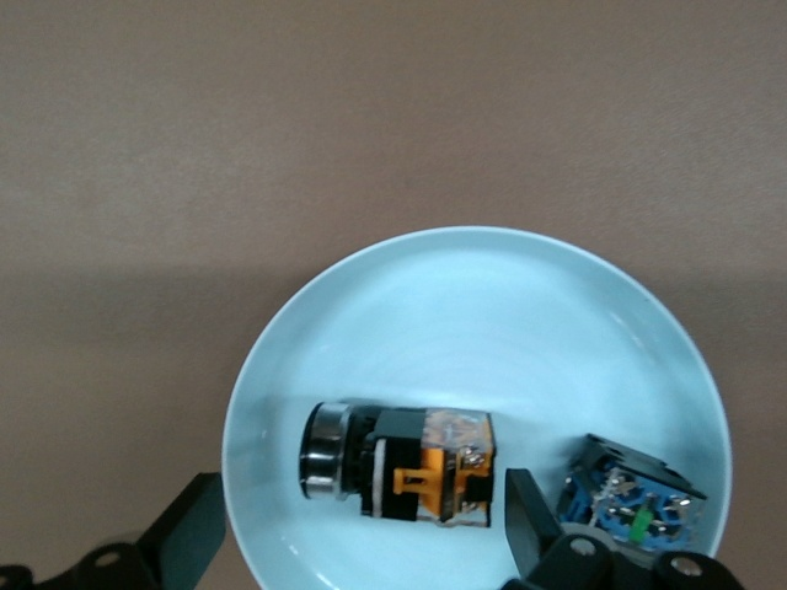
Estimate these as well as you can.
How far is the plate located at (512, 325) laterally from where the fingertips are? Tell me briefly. Looks like 5.4 cm to the right.
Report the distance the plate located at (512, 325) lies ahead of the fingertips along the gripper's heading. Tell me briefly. That'd be 2.1 cm.
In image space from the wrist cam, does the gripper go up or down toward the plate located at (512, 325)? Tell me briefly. Move up in the image.
